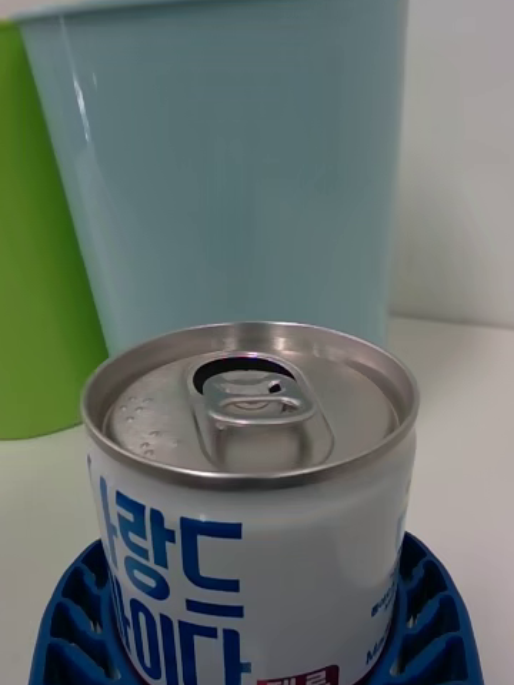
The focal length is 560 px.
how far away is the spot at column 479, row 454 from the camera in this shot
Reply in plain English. 308 mm, roughly.
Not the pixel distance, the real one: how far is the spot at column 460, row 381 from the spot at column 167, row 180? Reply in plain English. Looks like 250 mm.
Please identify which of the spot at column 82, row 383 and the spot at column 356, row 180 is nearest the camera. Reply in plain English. Looks like the spot at column 356, row 180.
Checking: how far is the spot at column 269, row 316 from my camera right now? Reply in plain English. Its depth is about 228 mm.
